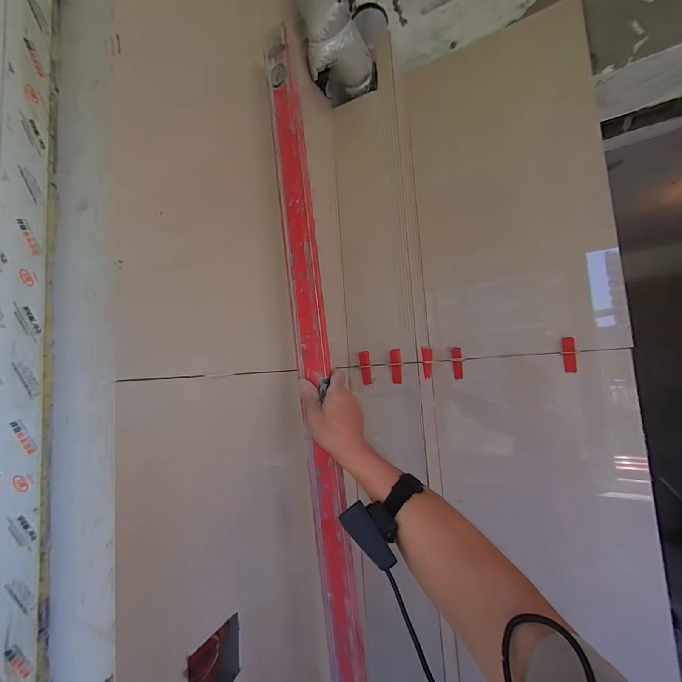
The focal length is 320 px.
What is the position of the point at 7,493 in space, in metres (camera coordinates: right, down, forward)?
(-0.362, 0.165, 0.343)

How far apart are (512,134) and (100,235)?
99.7cm

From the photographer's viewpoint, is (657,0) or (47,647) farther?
(657,0)

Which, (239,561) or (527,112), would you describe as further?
(527,112)

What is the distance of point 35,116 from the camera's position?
0.396m

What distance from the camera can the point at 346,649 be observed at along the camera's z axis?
44.7 centimetres

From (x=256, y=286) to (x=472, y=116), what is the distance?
85.6 centimetres

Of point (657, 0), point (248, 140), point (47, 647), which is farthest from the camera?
point (657, 0)

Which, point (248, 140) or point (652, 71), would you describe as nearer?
point (248, 140)

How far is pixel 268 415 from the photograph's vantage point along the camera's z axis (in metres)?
0.504

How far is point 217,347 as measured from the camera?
46.6 cm

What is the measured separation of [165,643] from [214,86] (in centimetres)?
71.8

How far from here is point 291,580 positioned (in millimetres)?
507

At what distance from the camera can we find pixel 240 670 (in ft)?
1.282

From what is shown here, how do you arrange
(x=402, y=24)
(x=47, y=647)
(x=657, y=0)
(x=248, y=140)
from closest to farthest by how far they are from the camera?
(x=47, y=647), (x=248, y=140), (x=657, y=0), (x=402, y=24)

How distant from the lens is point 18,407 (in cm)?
35.8

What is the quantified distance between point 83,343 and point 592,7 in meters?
1.112

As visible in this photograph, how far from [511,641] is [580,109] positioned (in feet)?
3.110

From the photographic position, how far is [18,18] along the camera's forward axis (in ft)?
1.275

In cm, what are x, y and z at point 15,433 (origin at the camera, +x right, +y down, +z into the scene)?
(-36.5, 10.4, 35.4)

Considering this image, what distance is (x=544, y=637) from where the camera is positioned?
244 millimetres

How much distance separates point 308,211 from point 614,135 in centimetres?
87.1

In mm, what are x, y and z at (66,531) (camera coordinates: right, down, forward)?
(-315, 219, 364)
